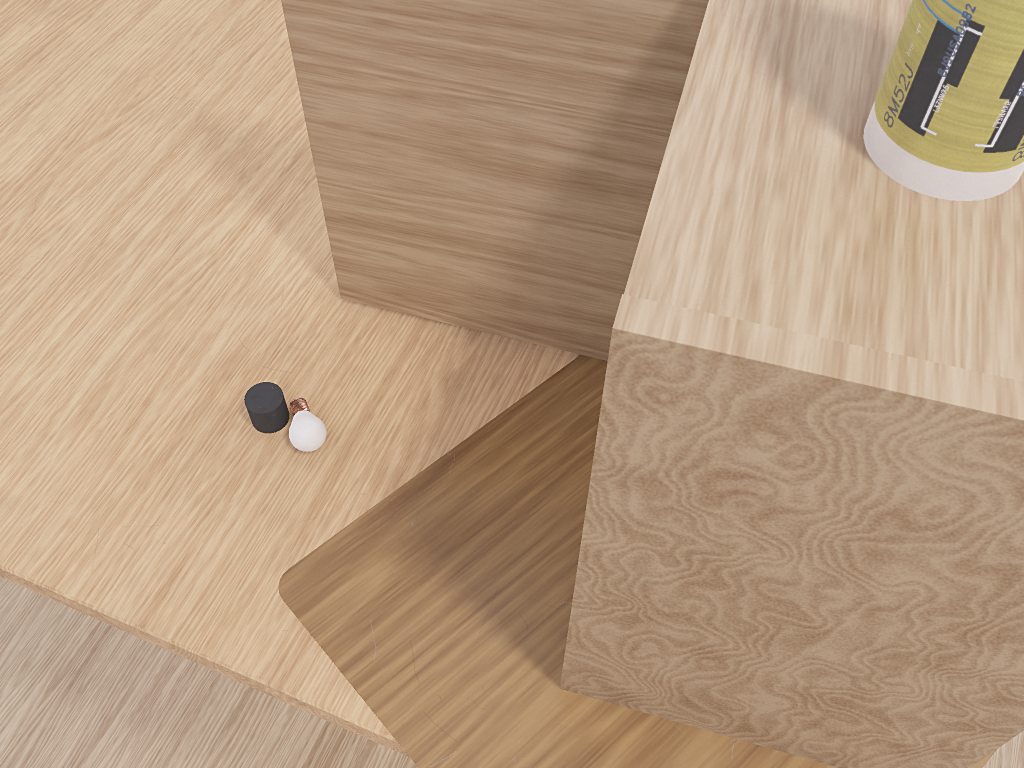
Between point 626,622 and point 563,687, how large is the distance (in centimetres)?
13.5

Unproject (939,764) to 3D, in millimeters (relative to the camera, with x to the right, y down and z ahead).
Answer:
(253, 226, 581)

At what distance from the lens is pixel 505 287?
0.783 m

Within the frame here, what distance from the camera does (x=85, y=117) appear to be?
3.294ft

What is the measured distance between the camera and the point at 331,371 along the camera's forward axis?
2.681ft

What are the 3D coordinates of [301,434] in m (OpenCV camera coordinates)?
(-0.161, 0.039, 0.750)

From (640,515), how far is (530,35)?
0.310 metres

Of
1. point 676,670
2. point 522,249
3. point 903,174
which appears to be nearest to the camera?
point 903,174

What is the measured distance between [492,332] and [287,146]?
0.320 metres

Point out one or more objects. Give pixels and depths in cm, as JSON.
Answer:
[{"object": "cap", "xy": [267, 407], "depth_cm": 76.0}]

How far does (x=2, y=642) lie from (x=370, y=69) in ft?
4.622

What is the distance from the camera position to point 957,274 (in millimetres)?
367

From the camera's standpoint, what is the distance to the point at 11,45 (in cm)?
107.4

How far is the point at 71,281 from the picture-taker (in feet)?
2.864

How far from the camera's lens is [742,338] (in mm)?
347

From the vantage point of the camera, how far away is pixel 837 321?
353 mm

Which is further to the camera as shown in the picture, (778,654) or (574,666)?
(574,666)

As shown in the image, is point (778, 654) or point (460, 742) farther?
point (460, 742)
